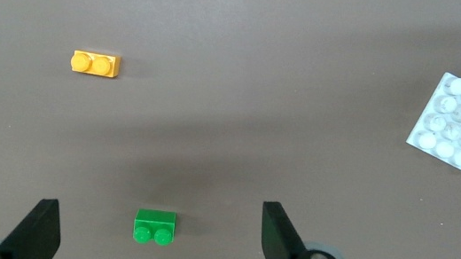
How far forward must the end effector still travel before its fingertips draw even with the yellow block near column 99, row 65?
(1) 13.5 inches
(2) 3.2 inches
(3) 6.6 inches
(1)
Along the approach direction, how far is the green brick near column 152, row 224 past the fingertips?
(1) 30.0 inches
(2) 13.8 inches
(2)
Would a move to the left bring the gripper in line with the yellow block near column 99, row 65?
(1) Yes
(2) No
(1)
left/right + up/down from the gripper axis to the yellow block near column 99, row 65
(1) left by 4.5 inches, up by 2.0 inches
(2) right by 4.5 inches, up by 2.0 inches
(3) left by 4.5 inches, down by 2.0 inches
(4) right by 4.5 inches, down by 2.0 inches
(1)
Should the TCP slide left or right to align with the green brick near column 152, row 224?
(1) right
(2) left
(2)
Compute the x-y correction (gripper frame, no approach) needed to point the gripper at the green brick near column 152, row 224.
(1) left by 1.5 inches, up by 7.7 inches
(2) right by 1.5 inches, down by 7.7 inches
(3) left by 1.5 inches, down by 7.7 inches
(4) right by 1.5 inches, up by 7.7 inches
(3)
